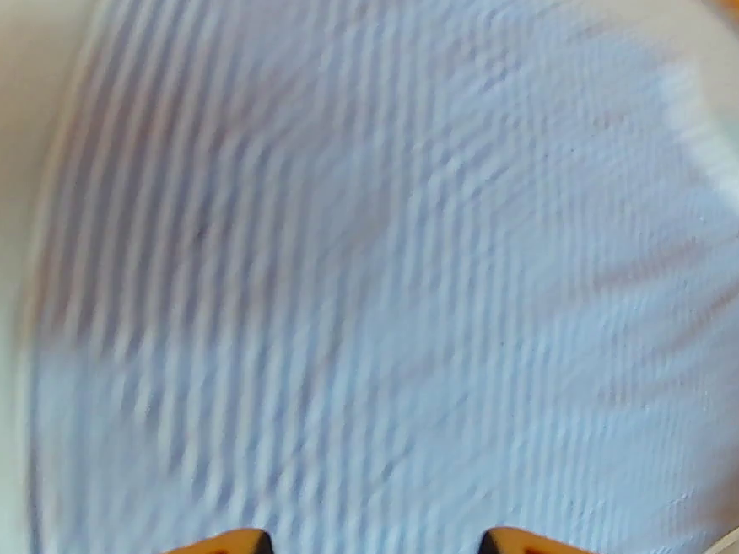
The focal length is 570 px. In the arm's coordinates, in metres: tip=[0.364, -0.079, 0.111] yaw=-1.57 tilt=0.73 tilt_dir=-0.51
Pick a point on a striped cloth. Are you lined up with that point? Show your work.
Striped cloth: pixel (391, 274)
Going straight down, the gripper lands at: (208, 430)
Offset right in the picture ≈ 0.072 m
Offset up in the picture ≈ 0.059 m
Picture right, in the arm's axes = (cos(yaw), sin(yaw)) = (cos(-1.57), sin(-1.57)) = (0.001, -1.000)
Picture up, in the arm's axes = (-sin(yaw), cos(yaw)) = (1.000, 0.001)
Move = offset right · picture right + offset up · picture up = 0.072 · (0.001, -1.000) + 0.059 · (1.000, 0.001) = (0.059, -0.072) m
New position = tip + move = (0.364, -0.079) + (0.059, -0.072) = (0.423, -0.151) m
Length of the move = √(0.059² + (-0.072)²) = 0.093 m
Lined up (within 0.02 m)? 0.093 ≥ 0.02, so no
